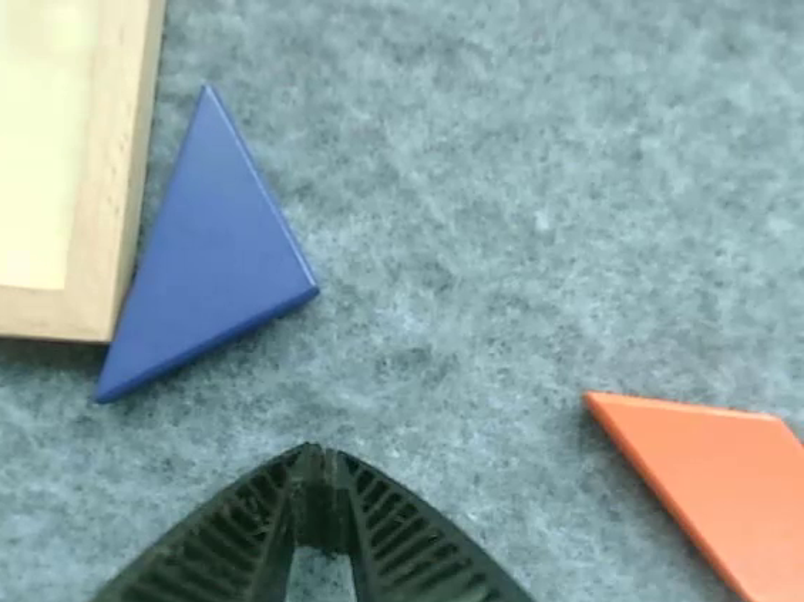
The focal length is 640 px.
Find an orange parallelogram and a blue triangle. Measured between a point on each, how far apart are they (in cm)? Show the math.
Orange parallelogram: at (723, 468), depth ≈ 12.1 cm
Blue triangle: at (224, 266), depth ≈ 12.3 cm
Gap across the image ≈ 10.2 cm
Depth gap = 12.3 − 12.1 = 0.2 cm
Total distance = √(gap across the image² + depth gap²) = √(10.2² + 0.2²) = 10.2 cm
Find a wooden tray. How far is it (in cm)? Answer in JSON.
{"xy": [24, 96], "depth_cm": 13.3}
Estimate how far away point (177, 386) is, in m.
0.13
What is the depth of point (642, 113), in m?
0.14
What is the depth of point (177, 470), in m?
0.13
